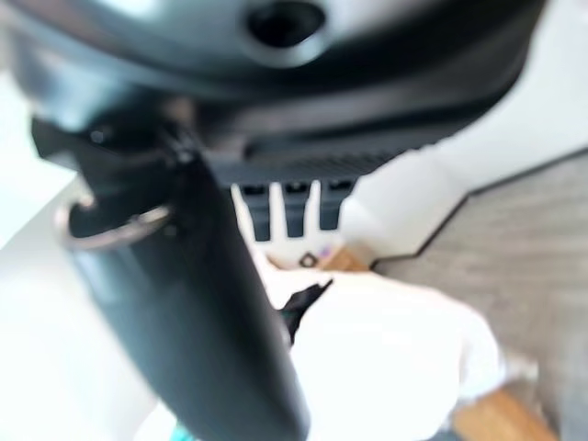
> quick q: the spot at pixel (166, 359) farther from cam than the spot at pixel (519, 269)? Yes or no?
no
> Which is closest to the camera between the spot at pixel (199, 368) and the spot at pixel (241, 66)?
spot at pixel (241, 66)
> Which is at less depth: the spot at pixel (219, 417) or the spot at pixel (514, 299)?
spot at pixel (219, 417)
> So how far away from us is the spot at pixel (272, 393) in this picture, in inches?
3.1
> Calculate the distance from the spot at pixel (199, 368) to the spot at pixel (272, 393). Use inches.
1.0
